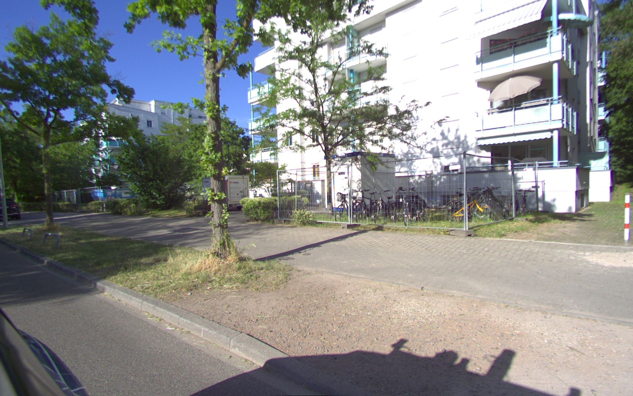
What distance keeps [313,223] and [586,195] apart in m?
13.0

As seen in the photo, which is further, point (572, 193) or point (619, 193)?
point (619, 193)

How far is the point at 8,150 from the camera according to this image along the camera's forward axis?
31518mm

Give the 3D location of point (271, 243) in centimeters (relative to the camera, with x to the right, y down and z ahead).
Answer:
(-105, 118, 857)

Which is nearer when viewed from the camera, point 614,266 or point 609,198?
point 614,266

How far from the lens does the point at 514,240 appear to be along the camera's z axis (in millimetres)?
6834

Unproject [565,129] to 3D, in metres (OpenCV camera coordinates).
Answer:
(11.22, -2.89, 14.52)

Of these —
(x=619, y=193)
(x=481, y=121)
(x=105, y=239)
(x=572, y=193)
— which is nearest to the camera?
(x=105, y=239)

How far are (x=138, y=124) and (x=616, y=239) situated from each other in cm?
2082

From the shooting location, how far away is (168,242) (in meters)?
9.88

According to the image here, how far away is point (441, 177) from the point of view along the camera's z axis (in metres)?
17.9

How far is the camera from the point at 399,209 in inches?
393

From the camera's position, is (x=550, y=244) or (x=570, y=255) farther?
(x=550, y=244)

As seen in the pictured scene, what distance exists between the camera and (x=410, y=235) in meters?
8.46

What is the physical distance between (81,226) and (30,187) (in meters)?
32.7

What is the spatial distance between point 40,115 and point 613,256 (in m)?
19.1

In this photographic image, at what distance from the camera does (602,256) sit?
17.9 ft

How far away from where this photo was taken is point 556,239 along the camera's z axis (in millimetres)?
6861

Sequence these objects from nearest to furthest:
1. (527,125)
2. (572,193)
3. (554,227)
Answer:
(554,227) → (572,193) → (527,125)

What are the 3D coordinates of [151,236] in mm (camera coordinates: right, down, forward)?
(-5478, 1306, 11247)

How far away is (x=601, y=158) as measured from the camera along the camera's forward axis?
21458mm

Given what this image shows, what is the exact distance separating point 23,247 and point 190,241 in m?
5.47

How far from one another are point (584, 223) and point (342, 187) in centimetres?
954
